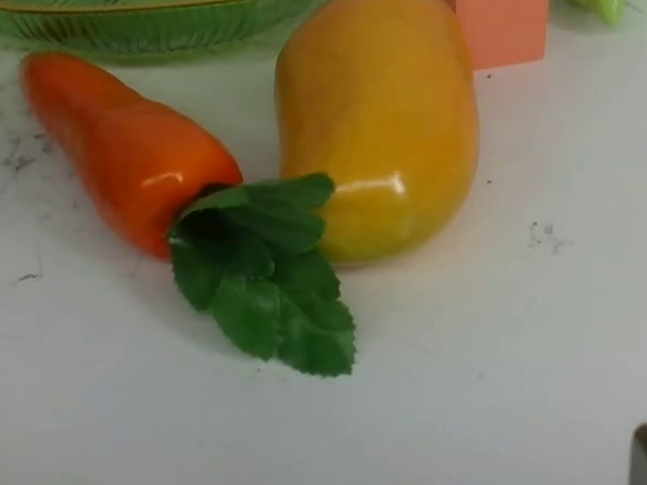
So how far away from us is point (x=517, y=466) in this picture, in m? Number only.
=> 0.255
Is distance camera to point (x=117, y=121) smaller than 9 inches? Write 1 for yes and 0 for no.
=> 0
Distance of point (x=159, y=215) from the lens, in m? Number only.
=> 0.301
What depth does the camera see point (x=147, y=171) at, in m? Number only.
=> 0.302
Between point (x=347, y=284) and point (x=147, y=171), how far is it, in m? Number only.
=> 0.069
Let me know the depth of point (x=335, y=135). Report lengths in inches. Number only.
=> 11.3
